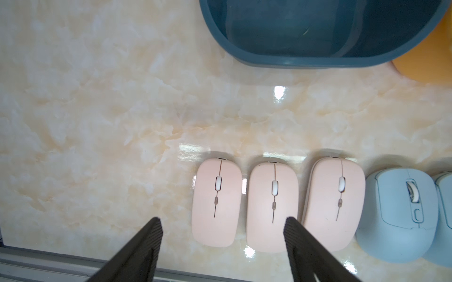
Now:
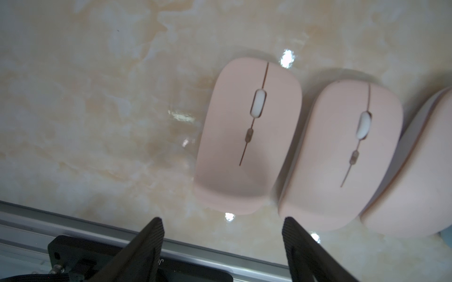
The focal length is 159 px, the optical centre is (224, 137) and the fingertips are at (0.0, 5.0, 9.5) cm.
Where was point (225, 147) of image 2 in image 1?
[205, 207]
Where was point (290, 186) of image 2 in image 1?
[246, 226]
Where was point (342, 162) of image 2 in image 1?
[268, 209]
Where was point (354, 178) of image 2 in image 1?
[278, 217]
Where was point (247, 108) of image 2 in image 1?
[213, 186]
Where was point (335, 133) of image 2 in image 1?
[261, 194]
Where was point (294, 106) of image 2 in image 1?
[238, 181]
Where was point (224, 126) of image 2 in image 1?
[202, 196]
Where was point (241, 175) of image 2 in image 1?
[217, 222]
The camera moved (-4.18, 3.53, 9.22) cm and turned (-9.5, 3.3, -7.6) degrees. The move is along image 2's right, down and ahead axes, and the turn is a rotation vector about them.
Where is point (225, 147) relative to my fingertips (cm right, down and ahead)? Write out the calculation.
In image 1: (205, 207)
Lens distortion: small
Corrected for the turn = (205, 207) rotated by (9.5, -3.3, 7.6) degrees = (190, 174)
Parallax in x = 190 - 225 = -35 px
Pixels from centre = 190 - 224 = -34 px
Depth = (focal length * move right - pixels from centre * move ahead) / parallax = (159 * (-4.18) - (-34) * 9.22) / (-35) = (-664.62 - (-313.48)) / (-35) = -351.14 / (-35) = 10.0 cm
Right of the camera = (x - centre x) * depth / focal length = (225 - 224) * 10.0 / 159 = 0.1 cm
Down from the camera = (y - centre y) * depth / focal length = (147 - 137) * 10.0 / 159 = 0.6 cm
From the fingertips = (right, down, depth) - fingertips = (0.1, 0.6, 10.0) - (0.0, 5.0, 9.5) = (0.1, -4.4, 0.5) cm
Would closing now pinch that exact spot? no
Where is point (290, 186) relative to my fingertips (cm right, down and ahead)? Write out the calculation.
In image 1: (246, 226)
Lens distortion: small
Corrected for the turn = (246, 226) rotated by (9.5, -3.3, 7.6) degrees = (226, 195)
Parallax in x = 226 - 290 = -64 px
Pixels from centre = 226 - 224 = 2 px
Depth = (focal length * move right - pixels from centre * move ahead) / parallax = (159 * (-4.18) - 2 * 9.22) / (-64) = (-664.62 - 18.44) / (-64) = -683.06 / (-64) = 10.7 cm
Right of the camera ~ 4.5 cm
Down from the camera ~ 3.1 cm
From the fingertips = (right, down, depth) - fingertips = (4.5, 3.1, 10.7) - (0.0, 5.0, 9.5) = (4.5, -1.9, 1.2) cm
Would closing now pinch that exact spot? no
